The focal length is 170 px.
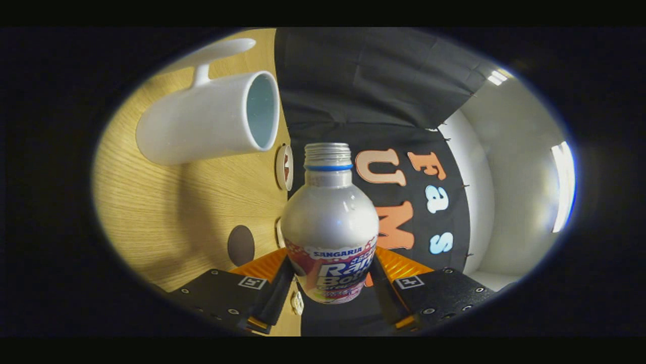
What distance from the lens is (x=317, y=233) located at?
0.085 m

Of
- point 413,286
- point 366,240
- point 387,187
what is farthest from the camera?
point 387,187

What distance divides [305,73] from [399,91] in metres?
0.465

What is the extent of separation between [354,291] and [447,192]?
98.0 cm

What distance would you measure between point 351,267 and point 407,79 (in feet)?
2.839

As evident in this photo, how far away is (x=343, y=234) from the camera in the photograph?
0.278 feet

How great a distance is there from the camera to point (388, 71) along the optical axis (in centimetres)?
51.2

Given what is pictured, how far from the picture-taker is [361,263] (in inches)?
3.84

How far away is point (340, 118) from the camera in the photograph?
0.863m

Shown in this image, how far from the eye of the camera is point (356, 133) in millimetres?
862

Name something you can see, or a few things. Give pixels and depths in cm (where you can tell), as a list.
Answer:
- light wooden counter (166,212)
- white cup (207,122)
- dark round coaster (241,244): 25.3 cm
- blue neck ring (329,168)

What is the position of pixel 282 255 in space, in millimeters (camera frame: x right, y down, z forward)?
(-37, 61, 119)

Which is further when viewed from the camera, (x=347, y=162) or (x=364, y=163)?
(x=364, y=163)

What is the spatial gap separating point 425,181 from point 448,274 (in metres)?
0.893

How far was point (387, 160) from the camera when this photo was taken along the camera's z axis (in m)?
0.838

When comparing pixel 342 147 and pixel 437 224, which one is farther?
pixel 437 224

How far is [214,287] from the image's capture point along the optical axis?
2.19 inches

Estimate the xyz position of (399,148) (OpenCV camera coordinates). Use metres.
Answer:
(0.409, -0.261, 0.855)
